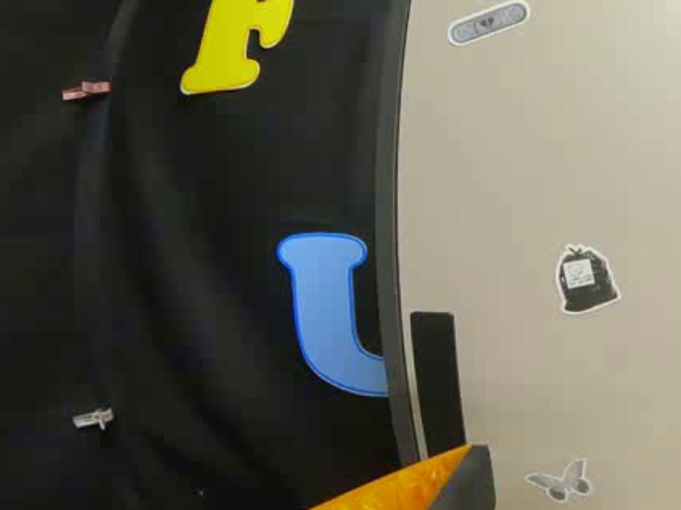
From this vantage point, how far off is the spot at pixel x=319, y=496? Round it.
0.91 m from the camera.
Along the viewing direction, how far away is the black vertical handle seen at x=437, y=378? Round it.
0.35 m.
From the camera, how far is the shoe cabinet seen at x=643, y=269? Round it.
Its depth is about 0.28 m.
